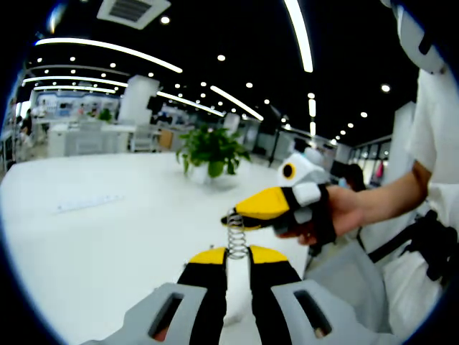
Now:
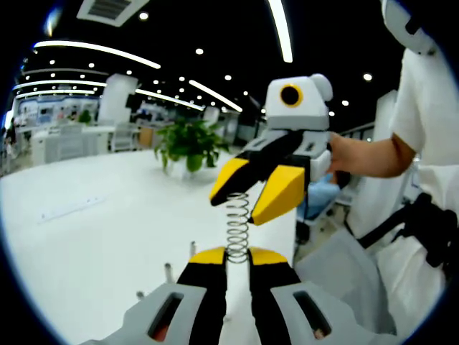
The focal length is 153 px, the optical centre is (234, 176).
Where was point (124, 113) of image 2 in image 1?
[145, 115]
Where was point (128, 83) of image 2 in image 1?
[149, 84]
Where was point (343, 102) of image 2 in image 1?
[361, 114]
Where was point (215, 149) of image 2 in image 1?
[236, 156]
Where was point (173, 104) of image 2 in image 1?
[194, 109]
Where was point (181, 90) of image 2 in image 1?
[203, 95]
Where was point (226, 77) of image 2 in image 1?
[247, 84]
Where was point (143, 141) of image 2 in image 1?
[162, 143]
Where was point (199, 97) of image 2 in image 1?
[220, 103]
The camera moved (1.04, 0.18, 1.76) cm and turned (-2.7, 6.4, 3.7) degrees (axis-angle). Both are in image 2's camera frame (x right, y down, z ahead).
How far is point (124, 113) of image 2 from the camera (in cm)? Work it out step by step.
Match in image 1: (145, 115)
Lens distortion: too large to triangulate
Depth ≈ 389.6 cm
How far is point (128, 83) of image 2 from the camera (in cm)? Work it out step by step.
Match in image 1: (149, 84)
Lens distortion: too large to triangulate
Depth ≈ 357.2 cm
